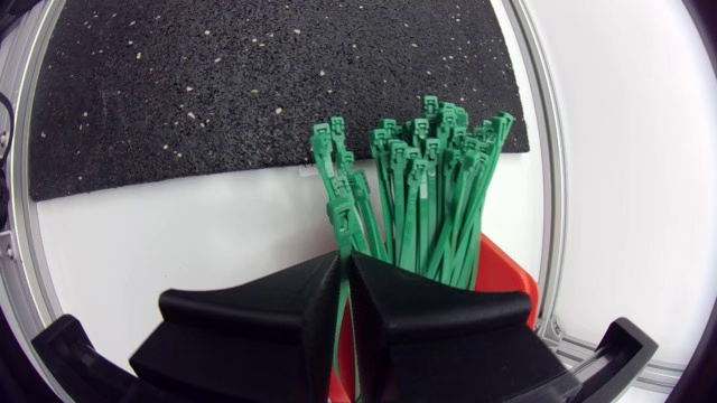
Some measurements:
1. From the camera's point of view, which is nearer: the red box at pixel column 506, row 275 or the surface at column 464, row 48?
The red box at pixel column 506, row 275 is the nearer one.
